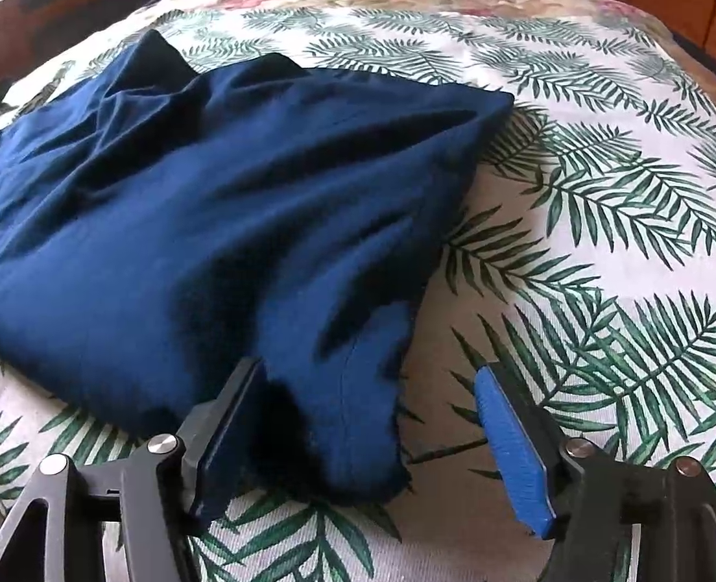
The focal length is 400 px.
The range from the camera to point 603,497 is 5.9 centimeters.
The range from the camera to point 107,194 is 19.8 centimeters.
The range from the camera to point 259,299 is 15.5 centimeters.
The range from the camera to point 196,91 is 26.9 centimeters.
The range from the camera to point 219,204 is 18.5 centimeters.
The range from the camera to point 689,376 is 13.6 centimeters.
